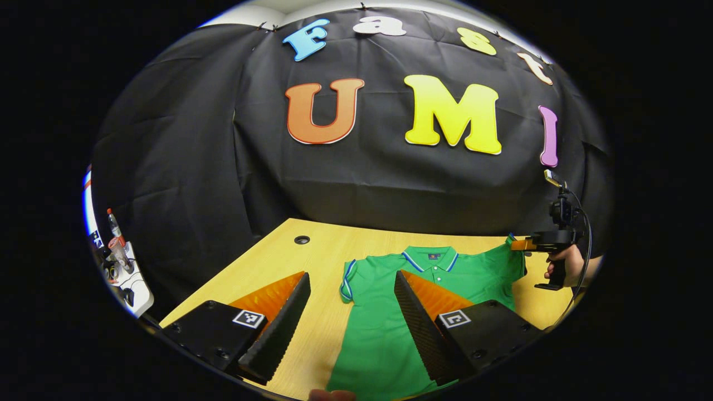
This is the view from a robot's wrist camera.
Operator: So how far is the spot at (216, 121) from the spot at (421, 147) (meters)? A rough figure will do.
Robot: 0.79
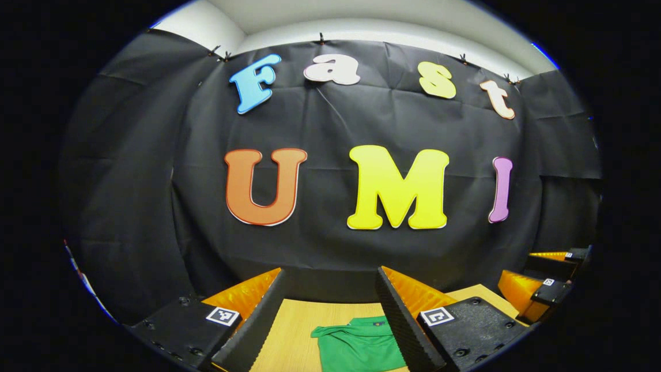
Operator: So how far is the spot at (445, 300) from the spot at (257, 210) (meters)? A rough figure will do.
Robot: 0.58
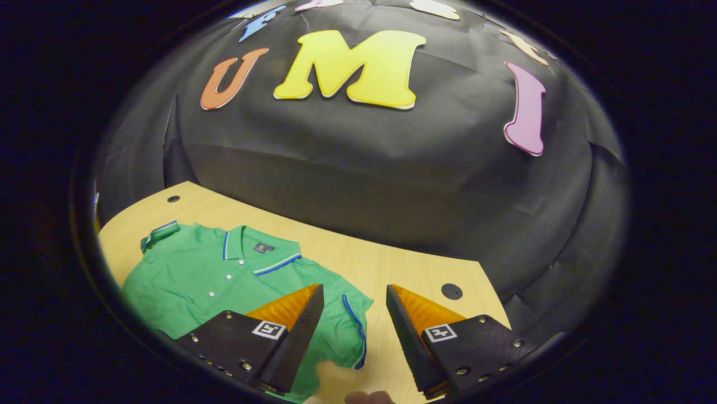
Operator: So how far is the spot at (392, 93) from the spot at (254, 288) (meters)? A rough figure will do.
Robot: 0.50
